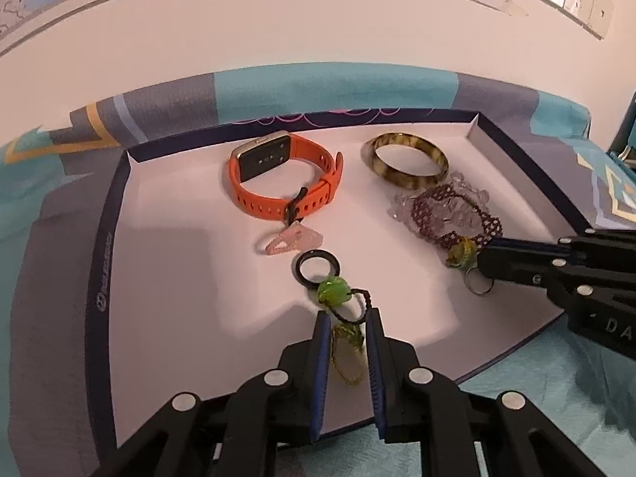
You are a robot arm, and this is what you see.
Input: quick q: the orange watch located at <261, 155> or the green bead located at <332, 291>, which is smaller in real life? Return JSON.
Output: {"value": "green bead"}
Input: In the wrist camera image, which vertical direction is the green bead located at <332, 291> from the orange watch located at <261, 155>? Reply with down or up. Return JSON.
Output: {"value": "down"}
